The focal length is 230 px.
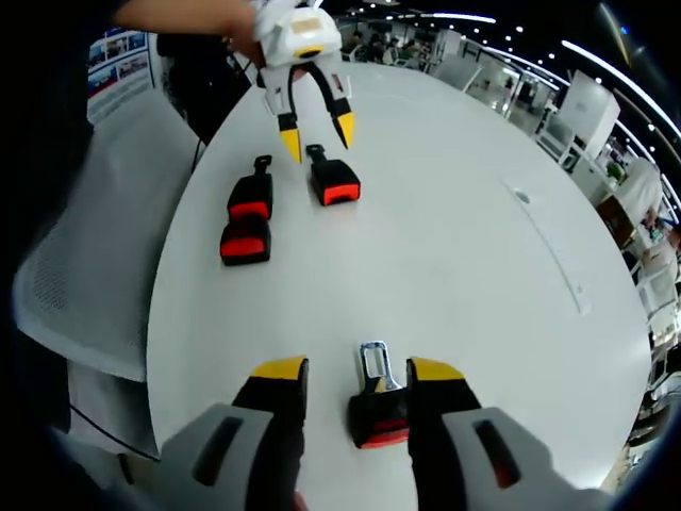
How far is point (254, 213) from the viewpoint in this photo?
22.8 cm

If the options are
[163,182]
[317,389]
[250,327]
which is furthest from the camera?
[163,182]

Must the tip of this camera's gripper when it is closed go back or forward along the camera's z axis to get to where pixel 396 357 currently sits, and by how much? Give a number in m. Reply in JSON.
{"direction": "forward", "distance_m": 0.053}

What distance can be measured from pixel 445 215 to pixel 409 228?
0.066 m

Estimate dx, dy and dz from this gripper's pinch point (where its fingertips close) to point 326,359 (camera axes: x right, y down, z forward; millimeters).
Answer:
(-22, 20, 48)

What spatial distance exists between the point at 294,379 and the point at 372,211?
0.731 ft

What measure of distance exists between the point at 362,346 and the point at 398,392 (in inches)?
1.85

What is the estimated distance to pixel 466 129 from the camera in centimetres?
50.4

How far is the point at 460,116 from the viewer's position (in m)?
0.574

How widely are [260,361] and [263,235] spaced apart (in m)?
0.116

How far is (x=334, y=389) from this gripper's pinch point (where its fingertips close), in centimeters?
5.6

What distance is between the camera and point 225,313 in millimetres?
186

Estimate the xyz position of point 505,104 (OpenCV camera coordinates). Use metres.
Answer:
(3.176, -3.128, 2.829)

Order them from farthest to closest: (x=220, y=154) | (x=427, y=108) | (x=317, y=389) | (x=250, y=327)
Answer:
(x=427, y=108), (x=220, y=154), (x=250, y=327), (x=317, y=389)

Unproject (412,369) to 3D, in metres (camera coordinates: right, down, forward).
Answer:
(0.029, 0.050, 0.091)

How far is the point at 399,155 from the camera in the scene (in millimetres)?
353

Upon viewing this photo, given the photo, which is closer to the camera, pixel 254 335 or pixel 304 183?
pixel 254 335

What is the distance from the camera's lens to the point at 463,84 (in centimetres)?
100.9

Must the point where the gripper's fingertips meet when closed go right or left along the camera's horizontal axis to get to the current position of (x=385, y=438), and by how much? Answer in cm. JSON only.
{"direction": "right", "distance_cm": 2.2}

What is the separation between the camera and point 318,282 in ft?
0.695

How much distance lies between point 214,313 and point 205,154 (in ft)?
1.086

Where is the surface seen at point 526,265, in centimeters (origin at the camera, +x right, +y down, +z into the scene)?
(25.3, 0.7, 24.6)

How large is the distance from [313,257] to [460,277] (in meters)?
0.161

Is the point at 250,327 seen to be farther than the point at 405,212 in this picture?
No

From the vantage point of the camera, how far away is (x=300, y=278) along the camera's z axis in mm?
213

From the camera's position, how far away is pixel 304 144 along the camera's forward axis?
35.5 cm
